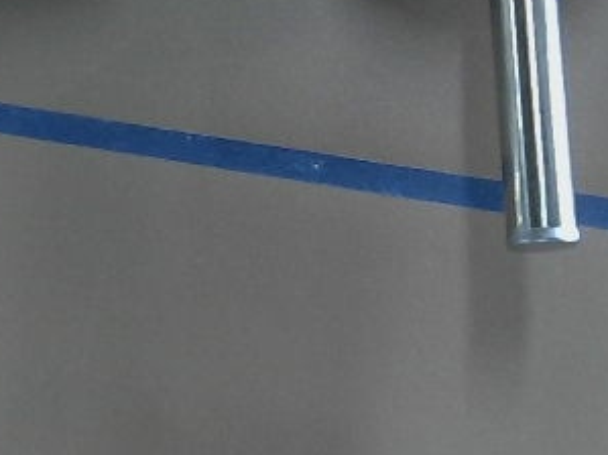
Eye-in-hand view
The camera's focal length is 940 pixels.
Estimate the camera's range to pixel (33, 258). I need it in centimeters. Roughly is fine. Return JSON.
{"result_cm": 32}
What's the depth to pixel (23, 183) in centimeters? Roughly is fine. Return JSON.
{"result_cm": 32}
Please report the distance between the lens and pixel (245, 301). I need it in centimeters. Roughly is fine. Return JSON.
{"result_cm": 31}
